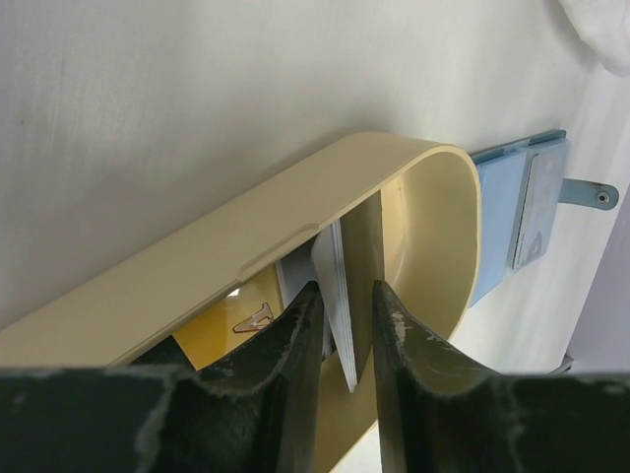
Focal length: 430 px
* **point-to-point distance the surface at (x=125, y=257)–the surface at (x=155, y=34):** 6.1 cm.
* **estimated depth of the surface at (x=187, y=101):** 12.5 cm.
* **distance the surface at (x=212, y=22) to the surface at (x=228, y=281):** 7.5 cm.
